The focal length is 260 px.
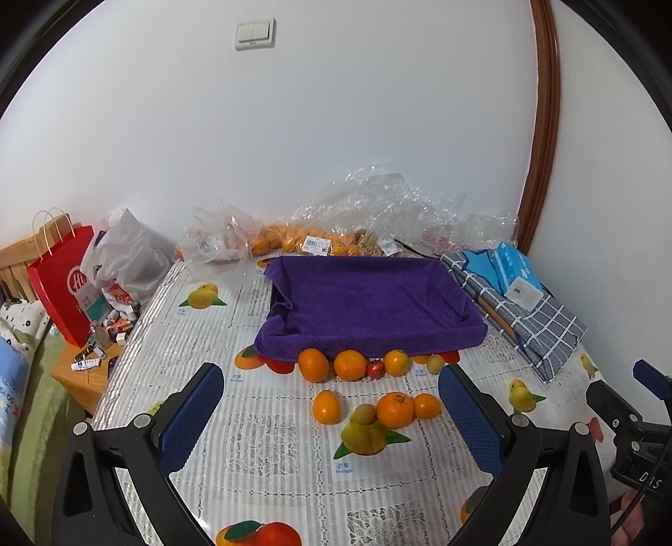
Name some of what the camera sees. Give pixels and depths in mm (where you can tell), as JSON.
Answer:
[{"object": "purple towel", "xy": [369, 294], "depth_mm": 458}, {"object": "red paper bag", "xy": [63, 286]}, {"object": "wooden side table", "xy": [80, 374]}, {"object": "small brown fruit", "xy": [363, 414], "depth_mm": 267}, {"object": "tan fruit", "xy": [434, 363], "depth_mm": 321}]

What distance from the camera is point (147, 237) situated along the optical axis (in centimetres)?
50.0

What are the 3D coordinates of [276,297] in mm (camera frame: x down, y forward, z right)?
(9, 397, -85)

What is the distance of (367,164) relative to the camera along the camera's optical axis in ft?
1.831

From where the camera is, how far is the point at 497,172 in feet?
1.876

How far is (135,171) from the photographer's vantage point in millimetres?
480

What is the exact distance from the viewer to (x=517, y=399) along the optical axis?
0.929ft

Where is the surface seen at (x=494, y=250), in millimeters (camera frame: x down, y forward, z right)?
(-108, 569, 423)

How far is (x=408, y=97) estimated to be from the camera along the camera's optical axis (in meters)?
0.458

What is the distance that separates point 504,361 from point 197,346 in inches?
19.00

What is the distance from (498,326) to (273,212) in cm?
55.6

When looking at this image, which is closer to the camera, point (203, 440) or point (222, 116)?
point (203, 440)

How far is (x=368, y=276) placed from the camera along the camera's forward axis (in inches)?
19.74

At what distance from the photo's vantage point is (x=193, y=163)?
0.505 meters

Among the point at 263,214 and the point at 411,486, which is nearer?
the point at 411,486

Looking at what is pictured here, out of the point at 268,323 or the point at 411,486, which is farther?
the point at 268,323

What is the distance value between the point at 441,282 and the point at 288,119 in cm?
48.0

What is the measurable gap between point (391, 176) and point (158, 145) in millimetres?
592
